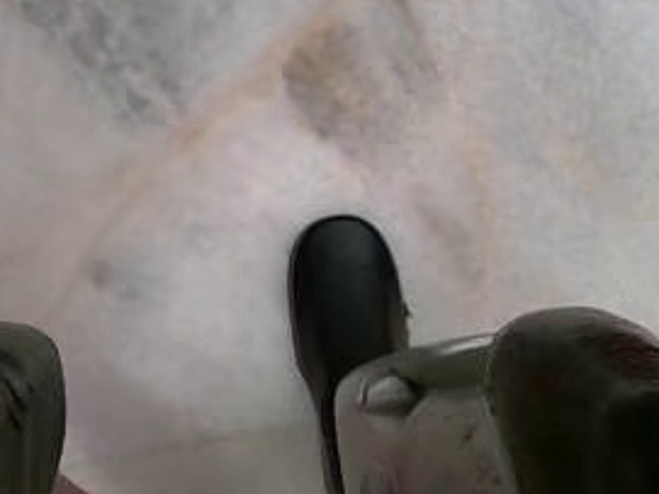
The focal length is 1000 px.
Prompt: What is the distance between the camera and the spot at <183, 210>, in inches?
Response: That's 24 in.

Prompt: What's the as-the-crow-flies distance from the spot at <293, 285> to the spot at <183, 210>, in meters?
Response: Best guess: 0.08 m.

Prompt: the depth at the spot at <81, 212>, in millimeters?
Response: It's 611 mm away.

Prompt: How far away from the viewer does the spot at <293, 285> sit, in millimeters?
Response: Maybe 615 mm.

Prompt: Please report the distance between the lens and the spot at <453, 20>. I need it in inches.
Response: The spot at <453, 20> sits about 25 in away.

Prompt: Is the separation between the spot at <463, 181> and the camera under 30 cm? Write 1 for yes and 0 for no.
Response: 0

